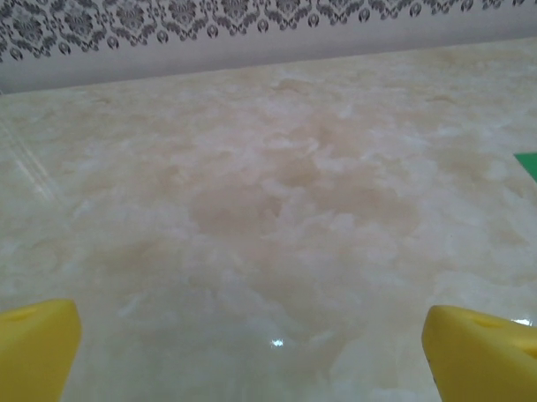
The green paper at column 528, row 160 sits 28.9 centimetres from the gripper's fingertips.
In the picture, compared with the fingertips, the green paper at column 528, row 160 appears higher.
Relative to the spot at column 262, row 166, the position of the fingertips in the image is lower.
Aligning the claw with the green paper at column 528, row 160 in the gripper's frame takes 21.9 centimetres right and 2.3 centimetres down.
